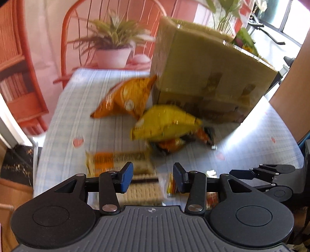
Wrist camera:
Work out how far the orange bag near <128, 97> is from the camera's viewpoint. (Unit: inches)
11.0 inches.

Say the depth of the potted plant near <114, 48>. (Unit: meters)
I'd estimate 0.470 meters.

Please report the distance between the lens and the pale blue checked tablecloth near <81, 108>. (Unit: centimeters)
Around 33.1 centimeters.

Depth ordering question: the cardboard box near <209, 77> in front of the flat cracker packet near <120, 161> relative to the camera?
No.

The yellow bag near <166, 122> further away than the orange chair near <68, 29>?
No.

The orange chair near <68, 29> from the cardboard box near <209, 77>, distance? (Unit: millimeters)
About 462 millimeters apart.

